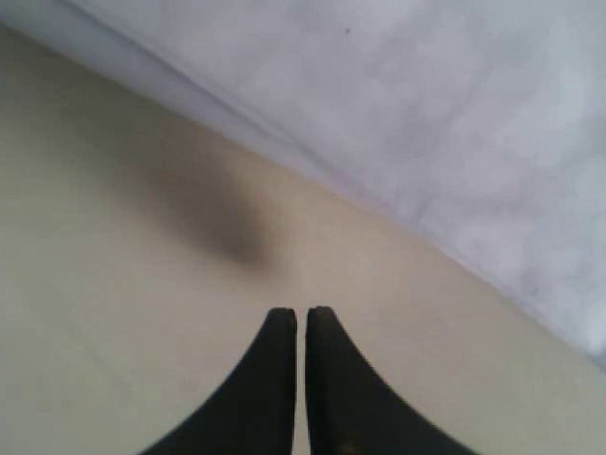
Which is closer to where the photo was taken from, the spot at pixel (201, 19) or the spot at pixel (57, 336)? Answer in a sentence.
Checking the spot at pixel (201, 19) against the spot at pixel (57, 336), the one with less depth is the spot at pixel (201, 19).
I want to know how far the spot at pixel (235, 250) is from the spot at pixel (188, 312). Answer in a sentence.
The estimated distance from the spot at pixel (188, 312) to the spot at pixel (235, 250) is 30 millimeters.
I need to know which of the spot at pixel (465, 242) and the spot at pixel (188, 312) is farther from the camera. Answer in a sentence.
Given the spot at pixel (465, 242) and the spot at pixel (188, 312), the farther one from the lens is the spot at pixel (188, 312).
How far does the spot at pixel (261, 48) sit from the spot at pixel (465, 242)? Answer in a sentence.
The estimated distance from the spot at pixel (261, 48) to the spot at pixel (465, 242) is 75 millimeters.
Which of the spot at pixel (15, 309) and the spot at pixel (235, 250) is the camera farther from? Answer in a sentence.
When the spot at pixel (15, 309) and the spot at pixel (235, 250) are compared by camera distance, the farther is the spot at pixel (15, 309).
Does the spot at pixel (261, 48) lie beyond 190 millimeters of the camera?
no
